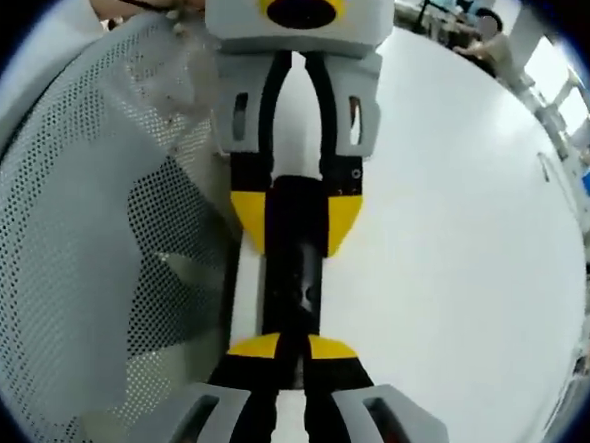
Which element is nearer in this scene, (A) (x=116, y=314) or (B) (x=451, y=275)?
(A) (x=116, y=314)

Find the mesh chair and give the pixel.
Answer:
(99, 224)

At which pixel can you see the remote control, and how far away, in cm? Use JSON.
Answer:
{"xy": [295, 275], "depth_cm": 13.5}

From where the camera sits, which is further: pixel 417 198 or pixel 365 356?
pixel 417 198

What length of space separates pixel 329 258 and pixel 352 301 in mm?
36

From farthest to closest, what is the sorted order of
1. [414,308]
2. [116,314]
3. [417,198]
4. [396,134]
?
[396,134]
[417,198]
[414,308]
[116,314]

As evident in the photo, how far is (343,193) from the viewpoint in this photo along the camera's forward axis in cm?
11.8

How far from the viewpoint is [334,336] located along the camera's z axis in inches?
5.17

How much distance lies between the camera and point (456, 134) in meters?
0.20

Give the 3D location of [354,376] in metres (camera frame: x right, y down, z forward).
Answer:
(0.022, 0.056, 0.059)

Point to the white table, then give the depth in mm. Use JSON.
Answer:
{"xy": [449, 224], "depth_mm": 161}

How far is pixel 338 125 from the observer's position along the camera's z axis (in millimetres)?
99

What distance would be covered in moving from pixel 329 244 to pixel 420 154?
0.15 metres

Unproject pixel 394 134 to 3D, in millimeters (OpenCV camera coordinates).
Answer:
(105, -93, 193)

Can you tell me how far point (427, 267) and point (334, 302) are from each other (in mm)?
85

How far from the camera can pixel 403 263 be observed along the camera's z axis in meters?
0.15

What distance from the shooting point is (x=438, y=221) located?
16.2 cm

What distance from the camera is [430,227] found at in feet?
0.52

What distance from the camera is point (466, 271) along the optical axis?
0.480ft

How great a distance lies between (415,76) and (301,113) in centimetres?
24.1
